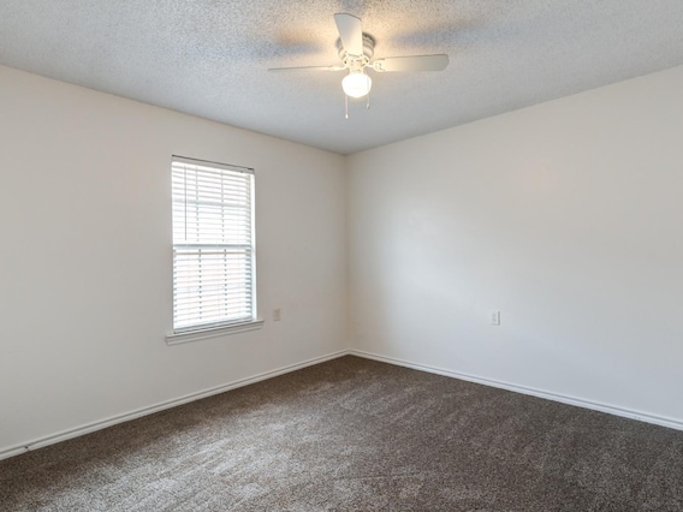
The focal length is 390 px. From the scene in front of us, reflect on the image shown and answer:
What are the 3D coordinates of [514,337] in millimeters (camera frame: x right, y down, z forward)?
(1565, 736, 3453)

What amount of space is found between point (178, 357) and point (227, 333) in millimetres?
481

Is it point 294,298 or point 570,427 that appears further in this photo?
point 294,298

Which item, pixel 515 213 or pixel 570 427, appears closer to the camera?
pixel 570 427

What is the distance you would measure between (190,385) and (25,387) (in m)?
1.15

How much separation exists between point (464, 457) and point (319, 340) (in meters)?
2.43

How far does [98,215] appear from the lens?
290cm

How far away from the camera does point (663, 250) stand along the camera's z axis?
8.81 feet

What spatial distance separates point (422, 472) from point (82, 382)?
95.5 inches

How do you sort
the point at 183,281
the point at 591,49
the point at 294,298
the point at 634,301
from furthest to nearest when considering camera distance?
the point at 294,298 → the point at 183,281 → the point at 634,301 → the point at 591,49

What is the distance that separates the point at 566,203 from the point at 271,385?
3124mm

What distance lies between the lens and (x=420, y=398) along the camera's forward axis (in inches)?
132

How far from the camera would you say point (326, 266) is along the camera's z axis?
4635 millimetres

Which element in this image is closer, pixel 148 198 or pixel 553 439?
pixel 553 439

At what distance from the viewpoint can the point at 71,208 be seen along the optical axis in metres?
2.78

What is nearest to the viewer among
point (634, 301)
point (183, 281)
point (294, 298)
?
point (634, 301)

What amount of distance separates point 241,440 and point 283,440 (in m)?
0.29

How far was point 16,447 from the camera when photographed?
2.53 meters

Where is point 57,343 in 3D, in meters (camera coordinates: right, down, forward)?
(-1.96, 0.60, 2.71)

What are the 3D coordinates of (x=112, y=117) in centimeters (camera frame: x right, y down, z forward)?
(-174, -105, 297)

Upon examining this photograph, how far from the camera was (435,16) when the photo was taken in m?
2.04

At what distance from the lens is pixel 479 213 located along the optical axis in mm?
3688

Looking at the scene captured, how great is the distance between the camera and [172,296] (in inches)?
130
